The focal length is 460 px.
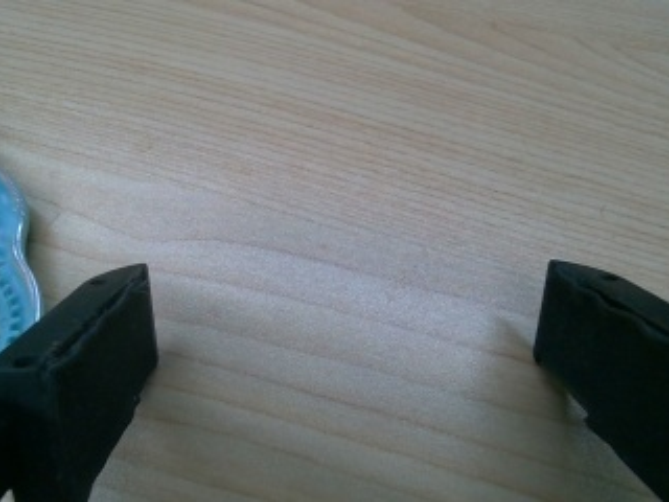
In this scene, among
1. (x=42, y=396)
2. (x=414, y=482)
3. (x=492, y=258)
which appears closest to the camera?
(x=42, y=396)

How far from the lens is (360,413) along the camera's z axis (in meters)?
0.098

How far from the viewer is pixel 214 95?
0.454 ft

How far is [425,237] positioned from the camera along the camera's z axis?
0.391 ft

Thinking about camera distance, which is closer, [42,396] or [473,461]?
[42,396]

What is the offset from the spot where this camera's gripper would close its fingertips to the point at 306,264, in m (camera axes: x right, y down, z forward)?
(-0.008, -0.003, 0.001)

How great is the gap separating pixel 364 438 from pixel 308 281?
3.8 cm

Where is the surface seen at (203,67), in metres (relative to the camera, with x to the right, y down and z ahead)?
(-0.042, -0.059, 0.144)

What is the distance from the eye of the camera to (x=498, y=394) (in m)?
0.102

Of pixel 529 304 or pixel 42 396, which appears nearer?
pixel 42 396

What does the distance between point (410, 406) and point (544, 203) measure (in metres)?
0.067

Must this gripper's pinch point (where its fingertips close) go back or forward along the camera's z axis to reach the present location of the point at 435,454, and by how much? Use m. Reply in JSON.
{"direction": "back", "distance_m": 0.017}

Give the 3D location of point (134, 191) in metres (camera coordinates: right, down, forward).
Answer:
(-0.055, -0.016, 0.121)

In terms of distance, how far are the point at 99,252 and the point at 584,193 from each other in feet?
0.426

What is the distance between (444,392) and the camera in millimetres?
102

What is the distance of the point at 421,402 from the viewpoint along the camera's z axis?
0.329 feet

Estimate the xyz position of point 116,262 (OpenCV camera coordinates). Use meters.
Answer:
(-0.055, 0.003, 0.111)

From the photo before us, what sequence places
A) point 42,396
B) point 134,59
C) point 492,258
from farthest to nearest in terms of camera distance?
point 134,59 > point 492,258 > point 42,396

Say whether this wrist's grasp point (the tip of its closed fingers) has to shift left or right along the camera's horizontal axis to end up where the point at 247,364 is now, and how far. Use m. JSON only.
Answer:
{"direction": "left", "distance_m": 0.021}

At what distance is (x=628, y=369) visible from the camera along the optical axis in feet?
0.227

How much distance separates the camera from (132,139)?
0.423 feet

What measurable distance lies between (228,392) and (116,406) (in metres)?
0.032

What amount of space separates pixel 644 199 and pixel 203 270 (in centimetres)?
11.9

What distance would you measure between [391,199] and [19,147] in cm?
10.8

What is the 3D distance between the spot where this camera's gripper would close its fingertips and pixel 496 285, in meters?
0.038

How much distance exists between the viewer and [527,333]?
10.9 cm
